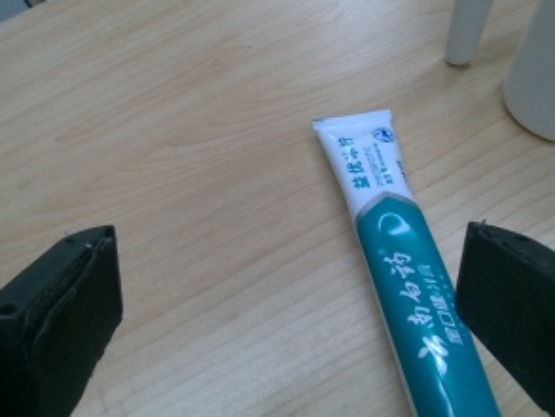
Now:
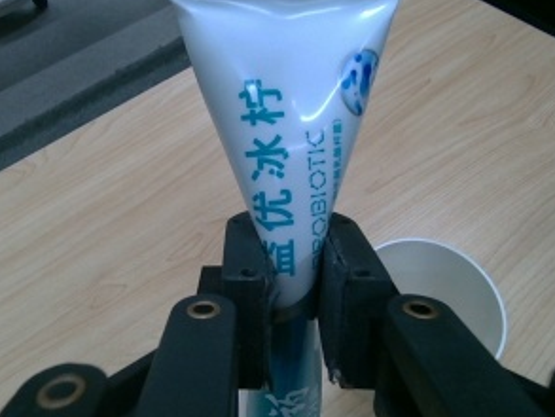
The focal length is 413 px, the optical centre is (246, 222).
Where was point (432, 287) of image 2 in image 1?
out of view
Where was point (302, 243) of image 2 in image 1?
moved
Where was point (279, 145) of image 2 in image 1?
moved
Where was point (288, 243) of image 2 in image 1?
moved
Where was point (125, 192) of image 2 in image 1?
out of view
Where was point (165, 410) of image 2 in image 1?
on the gripper
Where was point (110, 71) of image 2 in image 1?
out of view
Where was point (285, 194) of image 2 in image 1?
moved
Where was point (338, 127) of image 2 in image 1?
moved
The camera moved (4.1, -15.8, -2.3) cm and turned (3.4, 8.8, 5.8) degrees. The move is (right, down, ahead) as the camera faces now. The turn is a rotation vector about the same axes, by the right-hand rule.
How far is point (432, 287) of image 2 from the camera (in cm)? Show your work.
Match in image 1: out of view, so can't triangulate
Depth ≈ 24.2 cm
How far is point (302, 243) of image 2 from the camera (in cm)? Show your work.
Match in image 1: it moved, so can't triangulate
Depth ≈ 8.7 cm
